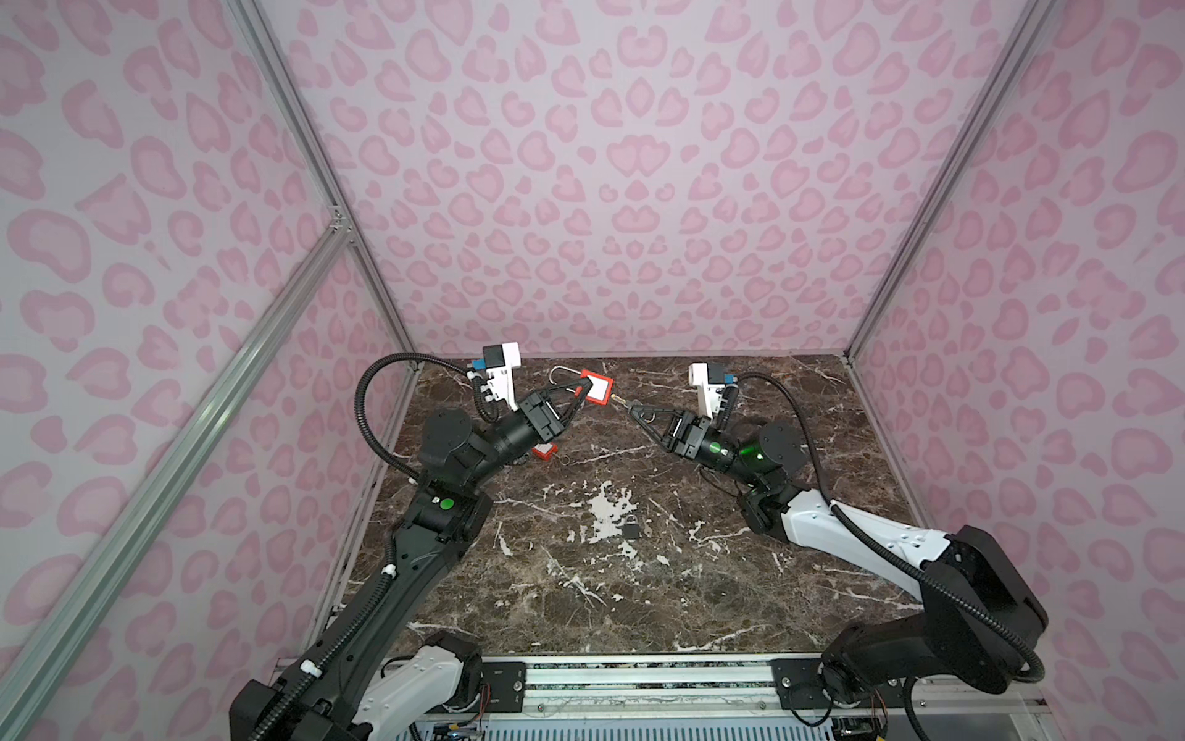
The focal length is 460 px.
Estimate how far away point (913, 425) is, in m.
1.054
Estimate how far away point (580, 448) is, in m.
1.047
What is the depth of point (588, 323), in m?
1.200
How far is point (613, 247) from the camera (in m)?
1.037
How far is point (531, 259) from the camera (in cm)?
105.3
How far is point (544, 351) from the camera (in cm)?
126.8
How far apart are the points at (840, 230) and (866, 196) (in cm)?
8.0
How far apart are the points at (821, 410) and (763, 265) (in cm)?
37.4
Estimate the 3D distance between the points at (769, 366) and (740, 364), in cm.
7.4
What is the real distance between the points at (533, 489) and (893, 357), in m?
0.905
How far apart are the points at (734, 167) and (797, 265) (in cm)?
29.1
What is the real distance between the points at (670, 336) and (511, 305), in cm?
41.9
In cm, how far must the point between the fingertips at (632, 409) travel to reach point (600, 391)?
6.3
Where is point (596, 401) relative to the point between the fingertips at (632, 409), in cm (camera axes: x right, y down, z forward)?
-5.1, -1.1, -3.9
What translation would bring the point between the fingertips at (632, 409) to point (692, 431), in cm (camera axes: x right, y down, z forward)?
7.9, 2.9, -4.9
